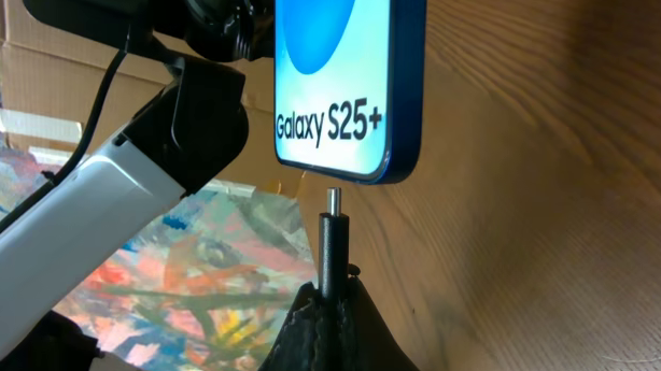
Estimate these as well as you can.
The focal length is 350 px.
In this picture, how far from the camera is the spot at pixel (x=220, y=150)? Roughly is fine. Spell it out.
Twenty-one centimetres

Is the spot at pixel (x=94, y=279) less than 180 centimetres away from where the picture was taken?
Yes

I'd like the distance from the camera to the spot at pixel (x=312, y=60). Roughly is fine. Spell it out.
Ten centimetres

